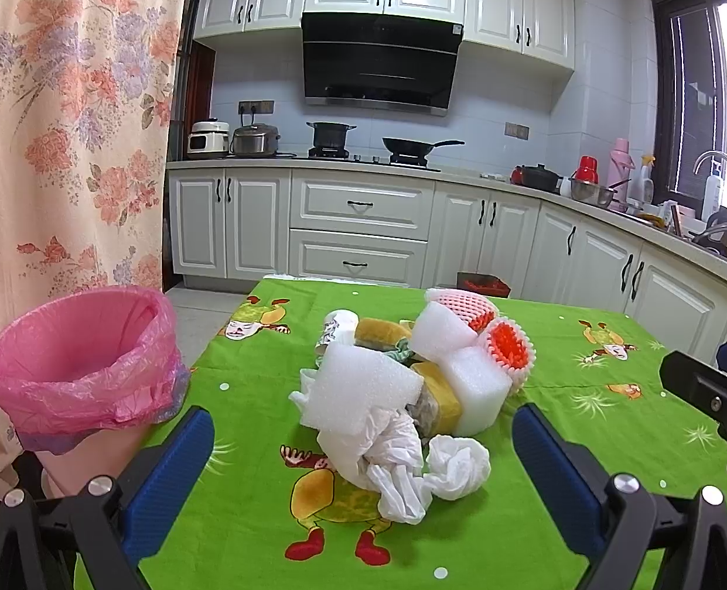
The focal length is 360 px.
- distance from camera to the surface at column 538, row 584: 176 millimeters
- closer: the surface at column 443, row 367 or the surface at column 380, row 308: the surface at column 443, row 367
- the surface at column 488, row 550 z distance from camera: 210 millimeters
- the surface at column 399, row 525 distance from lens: 233 millimeters
